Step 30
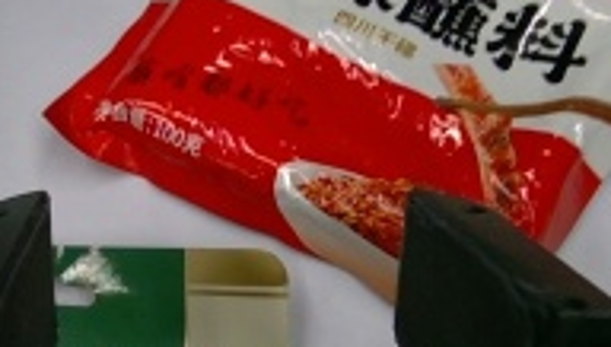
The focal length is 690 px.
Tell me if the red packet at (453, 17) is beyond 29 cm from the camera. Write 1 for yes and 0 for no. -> 0
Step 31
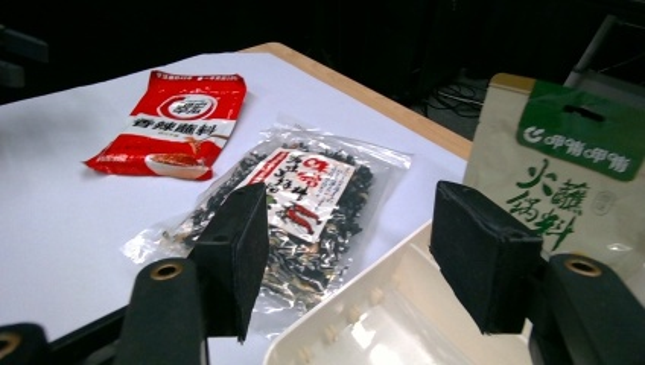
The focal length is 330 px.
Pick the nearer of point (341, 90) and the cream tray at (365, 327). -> The cream tray at (365, 327).
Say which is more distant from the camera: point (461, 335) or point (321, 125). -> Point (321, 125).
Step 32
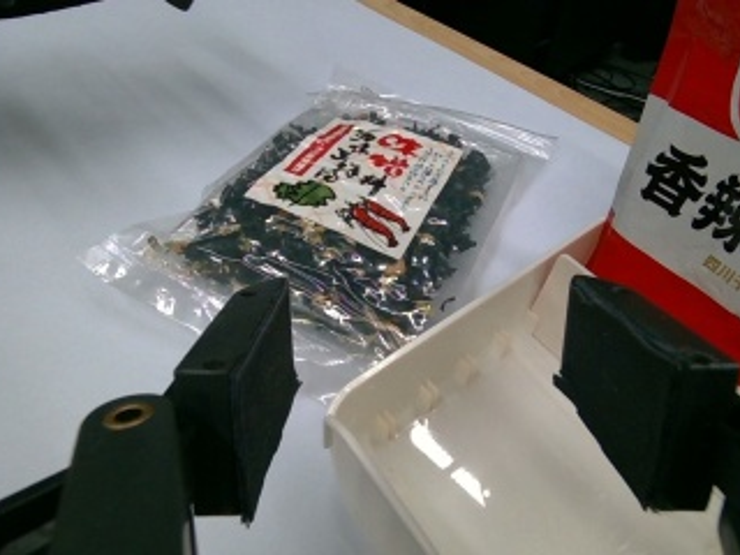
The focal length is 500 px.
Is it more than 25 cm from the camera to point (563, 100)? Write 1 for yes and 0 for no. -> 1
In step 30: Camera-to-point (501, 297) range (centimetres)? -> 8.0 cm.
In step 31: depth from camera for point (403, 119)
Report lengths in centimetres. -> 53.0 cm.
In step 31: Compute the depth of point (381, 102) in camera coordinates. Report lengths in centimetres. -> 56.7 cm.
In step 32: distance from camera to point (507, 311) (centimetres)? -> 24.1 cm.
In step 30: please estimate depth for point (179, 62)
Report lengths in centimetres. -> 20.1 cm.
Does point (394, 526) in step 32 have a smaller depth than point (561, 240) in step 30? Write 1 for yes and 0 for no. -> 1
